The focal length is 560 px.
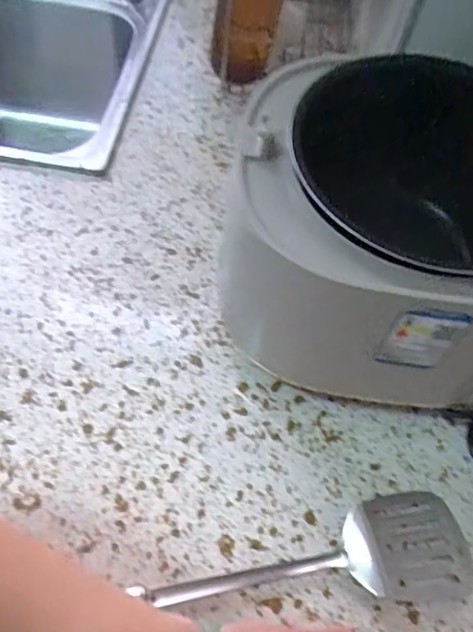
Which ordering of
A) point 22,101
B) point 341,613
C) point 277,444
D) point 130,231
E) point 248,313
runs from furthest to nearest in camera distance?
point 22,101, point 130,231, point 248,313, point 277,444, point 341,613

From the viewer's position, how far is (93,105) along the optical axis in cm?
100.6

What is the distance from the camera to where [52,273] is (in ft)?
1.720

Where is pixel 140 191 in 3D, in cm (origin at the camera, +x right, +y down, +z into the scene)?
(-10.1, -12.9, 59.2)

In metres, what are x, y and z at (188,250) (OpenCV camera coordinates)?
(-0.048, -0.063, 0.554)

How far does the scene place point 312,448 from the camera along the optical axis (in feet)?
1.478

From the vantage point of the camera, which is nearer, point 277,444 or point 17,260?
point 277,444

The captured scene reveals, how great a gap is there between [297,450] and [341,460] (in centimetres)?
3.6

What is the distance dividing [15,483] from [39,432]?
44 millimetres

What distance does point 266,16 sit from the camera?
0.628 meters

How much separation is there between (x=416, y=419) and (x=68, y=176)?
16.63 inches

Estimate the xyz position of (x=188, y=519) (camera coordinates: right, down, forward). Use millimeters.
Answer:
(-37, 154, 407)

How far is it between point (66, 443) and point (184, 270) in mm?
201

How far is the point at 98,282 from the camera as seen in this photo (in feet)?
1.718

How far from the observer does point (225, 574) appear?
0.385m

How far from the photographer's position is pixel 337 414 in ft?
1.543

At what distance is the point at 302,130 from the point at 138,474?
0.942 ft

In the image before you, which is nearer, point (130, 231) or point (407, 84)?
point (407, 84)

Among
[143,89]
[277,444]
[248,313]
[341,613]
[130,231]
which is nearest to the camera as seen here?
[341,613]

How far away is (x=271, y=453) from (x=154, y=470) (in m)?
0.095

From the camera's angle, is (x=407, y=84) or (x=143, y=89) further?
(x=143, y=89)

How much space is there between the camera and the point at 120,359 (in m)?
0.479

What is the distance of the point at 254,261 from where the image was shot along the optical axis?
0.511 meters
